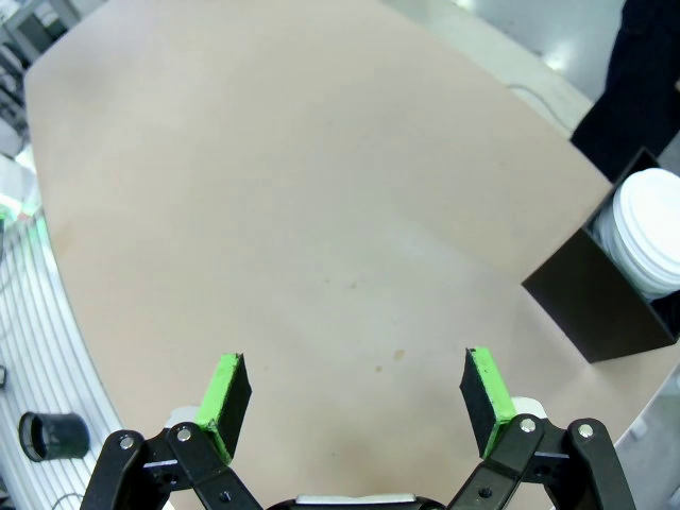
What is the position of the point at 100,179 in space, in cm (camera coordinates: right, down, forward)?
(-33.5, -11.9, 46.2)

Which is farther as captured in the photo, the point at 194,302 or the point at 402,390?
the point at 194,302

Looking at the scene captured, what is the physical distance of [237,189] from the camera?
0.422 m

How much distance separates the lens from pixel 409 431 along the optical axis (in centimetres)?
32.2

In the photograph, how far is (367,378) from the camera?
34.3 cm

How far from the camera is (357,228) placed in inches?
15.30

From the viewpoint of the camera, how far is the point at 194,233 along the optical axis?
1.352ft

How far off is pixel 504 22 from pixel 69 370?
2222 millimetres

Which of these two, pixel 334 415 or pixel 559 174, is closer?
pixel 334 415

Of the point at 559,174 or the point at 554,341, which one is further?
the point at 559,174

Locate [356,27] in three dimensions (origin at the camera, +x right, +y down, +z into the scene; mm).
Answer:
(23, -340, 486)

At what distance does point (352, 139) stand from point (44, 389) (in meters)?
0.669

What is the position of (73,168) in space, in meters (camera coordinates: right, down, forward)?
(-0.404, -0.145, 0.479)

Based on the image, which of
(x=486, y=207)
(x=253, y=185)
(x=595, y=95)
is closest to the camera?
(x=486, y=207)

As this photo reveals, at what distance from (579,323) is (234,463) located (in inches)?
13.56

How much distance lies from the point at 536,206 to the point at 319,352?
0.268 m

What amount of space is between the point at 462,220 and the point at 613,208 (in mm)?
167

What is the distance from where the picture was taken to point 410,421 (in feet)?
1.068

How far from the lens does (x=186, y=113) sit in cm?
47.3

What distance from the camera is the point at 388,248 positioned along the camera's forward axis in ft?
1.240

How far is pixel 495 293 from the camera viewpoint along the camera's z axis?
350 mm

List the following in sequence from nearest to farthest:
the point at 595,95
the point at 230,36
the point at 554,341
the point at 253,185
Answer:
the point at 554,341 < the point at 253,185 < the point at 230,36 < the point at 595,95

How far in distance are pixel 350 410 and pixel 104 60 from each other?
2.367 ft
